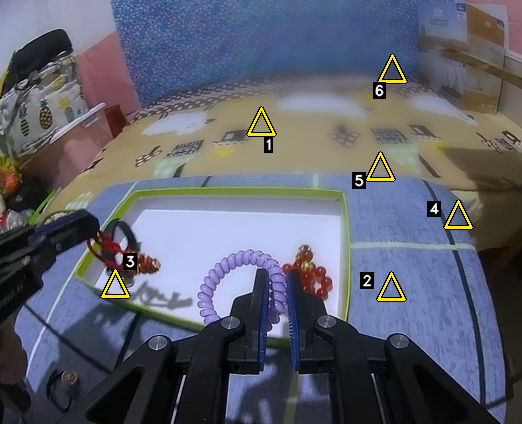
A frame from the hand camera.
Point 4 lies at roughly 211mm from the camera.
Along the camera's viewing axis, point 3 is 225mm out.
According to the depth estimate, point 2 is 175mm from the camera.
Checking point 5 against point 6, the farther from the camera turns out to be point 6.
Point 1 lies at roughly 691mm from the camera.
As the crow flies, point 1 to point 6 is 912mm.
